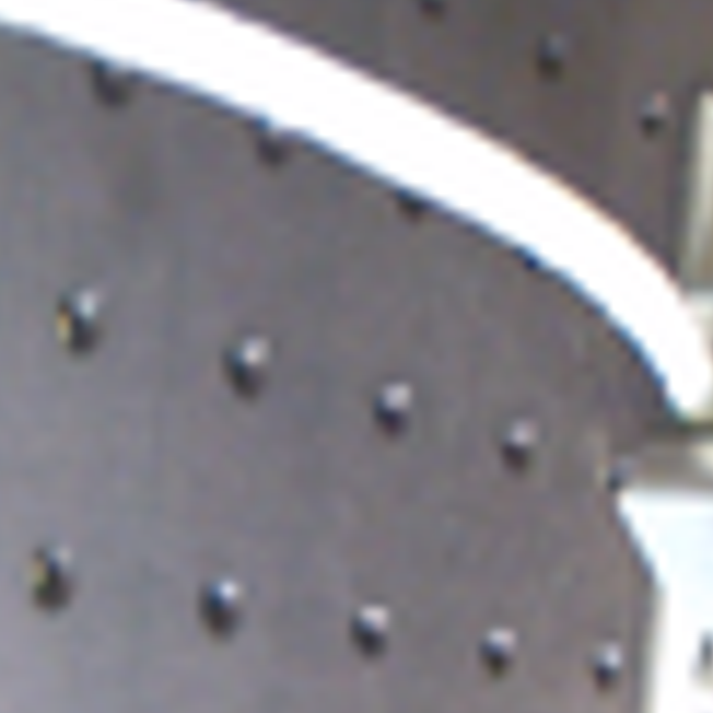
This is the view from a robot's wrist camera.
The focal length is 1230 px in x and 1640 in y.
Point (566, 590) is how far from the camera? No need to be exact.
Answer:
20 centimetres
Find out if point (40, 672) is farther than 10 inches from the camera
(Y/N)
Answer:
N
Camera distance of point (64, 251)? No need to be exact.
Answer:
15 centimetres
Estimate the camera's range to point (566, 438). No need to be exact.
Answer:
20 centimetres
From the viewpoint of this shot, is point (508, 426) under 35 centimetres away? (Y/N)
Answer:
Y
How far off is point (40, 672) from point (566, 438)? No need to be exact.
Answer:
9 centimetres
